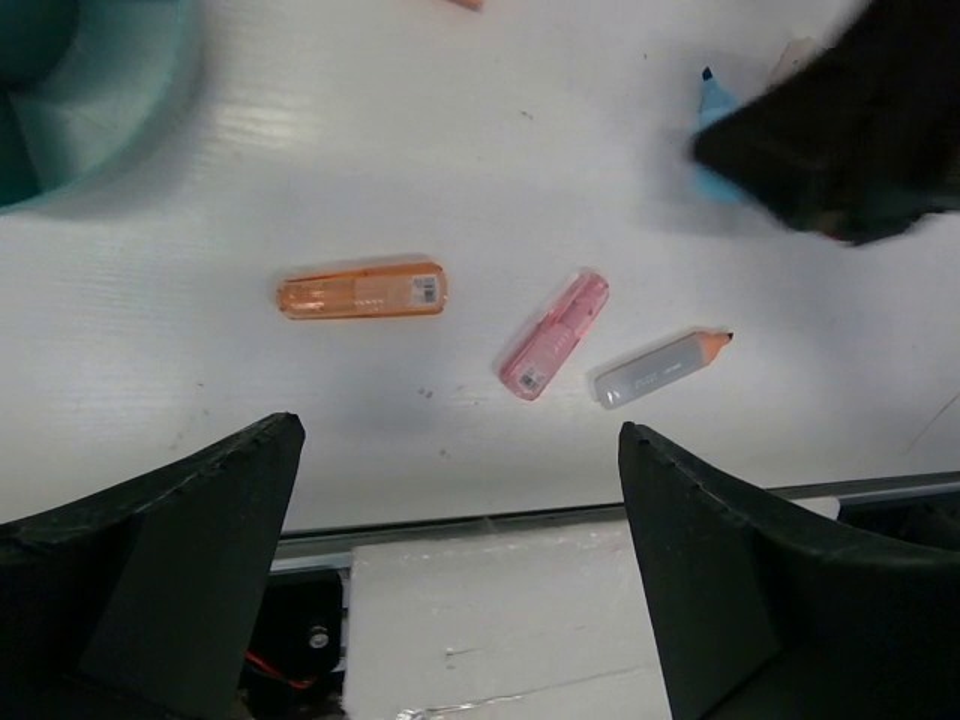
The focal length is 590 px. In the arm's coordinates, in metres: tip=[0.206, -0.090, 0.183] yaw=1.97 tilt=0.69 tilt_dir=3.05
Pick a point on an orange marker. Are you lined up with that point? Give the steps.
Orange marker: at (384, 291)
Going straight down, the gripper lands at: (351, 310)
Error right in the picture ≈ 0.018 m
Error up in the picture ≈ 0.009 m
Picture right, in the arm's axes = (cos(yaw), sin(yaw)) = (cos(1.97), sin(1.97)) = (-0.389, 0.921)
Picture up, in the arm's axes = (-sin(yaw), cos(yaw)) = (-0.921, -0.389)
Move = error right × picture right + error up × picture up = 0.018 × (-0.389, 0.921) + 0.009 × (-0.921, -0.389) = (-0.015, 0.013) m
Goal = tip + move = (0.206, -0.090) + (-0.015, 0.013) = (0.191, -0.077) m
Distance to move = √((-0.015)² + 0.013²) = 0.01985 m
Lined up (within 0.02 m)? 0.01985 < 0.02, so yes
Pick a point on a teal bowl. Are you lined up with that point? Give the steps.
Teal bowl: at (71, 126)
Going straight down, the gripper lands at: (351, 310)
Error right in the picture ≈ -0.105 m
Error up in the picture ≈ 0.081 m
Picture right, in the arm's axes = (cos(yaw), sin(yaw)) = (cos(1.97), sin(1.97)) = (-0.389, 0.921)
Picture up, in the arm's axes = (-sin(yaw), cos(yaw)) = (-0.921, -0.389)
Move = error right × picture right + error up × picture up = -0.105 × (-0.389, 0.921) + 0.081 × (-0.921, -0.389) = (-0.034, -0.128) m
Goal = tip + move = (0.206, -0.090) + (-0.034, -0.128) = (0.172, -0.218) m
Distance to move = √((-0.034)² + (-0.128)²) = 0.132 m
Lined up (within 0.02 m)? 0.132 ≥ 0.02, so no
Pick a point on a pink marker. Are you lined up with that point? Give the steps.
Pink marker: at (551, 341)
Going straight down, the gripper lands at: (351, 310)
Error right in the picture ≈ 0.114 m
Error up in the picture ≈ -0.026 m
Picture right, in the arm's axes = (cos(yaw), sin(yaw)) = (cos(1.97), sin(1.97)) = (-0.389, 0.921)
Picture up, in the arm's axes = (-sin(yaw), cos(yaw)) = (-0.921, -0.389)
Move = error right × picture right + error up × picture up = 0.114 × (-0.389, 0.921) + (-0.026) × (-0.921, -0.389) = (-0.020, 0.115) m
Goal = tip + move = (0.206, -0.090) + (-0.020, 0.115) = (0.186, 0.025) m
Distance to move = √((-0.020)² + 0.115²) = 0.117 m
Lined up (within 0.02 m)? 0.117 ≥ 0.02, so no
